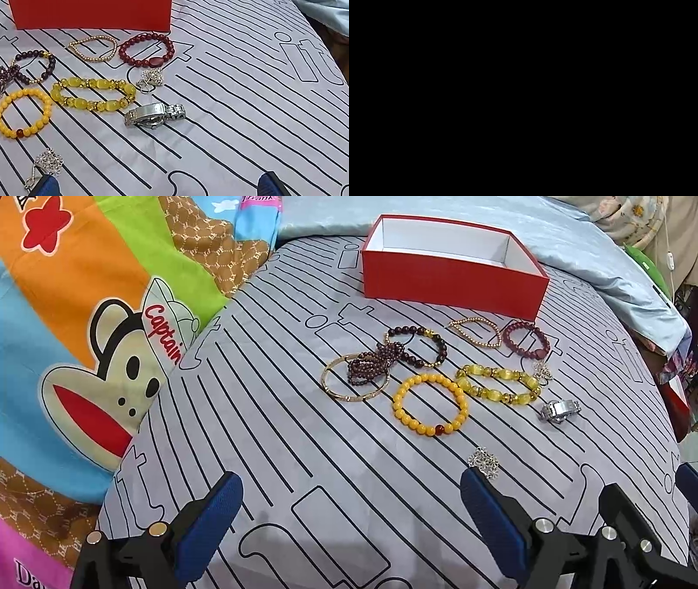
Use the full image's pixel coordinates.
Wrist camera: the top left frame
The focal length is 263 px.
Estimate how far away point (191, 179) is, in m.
0.20
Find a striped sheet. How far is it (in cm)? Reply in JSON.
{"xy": [242, 118], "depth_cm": 24.4}
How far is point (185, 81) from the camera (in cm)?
27.5
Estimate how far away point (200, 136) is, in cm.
23.2
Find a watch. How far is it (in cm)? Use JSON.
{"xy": [153, 115], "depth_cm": 22.6}
